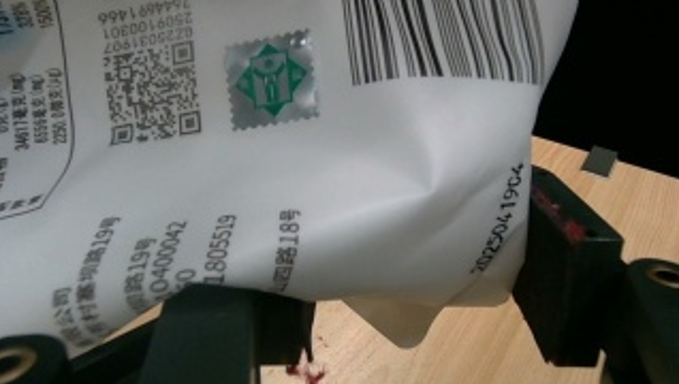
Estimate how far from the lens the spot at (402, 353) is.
23 centimeters

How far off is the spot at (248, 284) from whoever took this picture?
6 centimeters

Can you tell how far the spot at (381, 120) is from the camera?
7 centimeters

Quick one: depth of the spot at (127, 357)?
7 centimeters

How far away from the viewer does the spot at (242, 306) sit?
6 centimeters

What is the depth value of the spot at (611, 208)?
32 centimeters

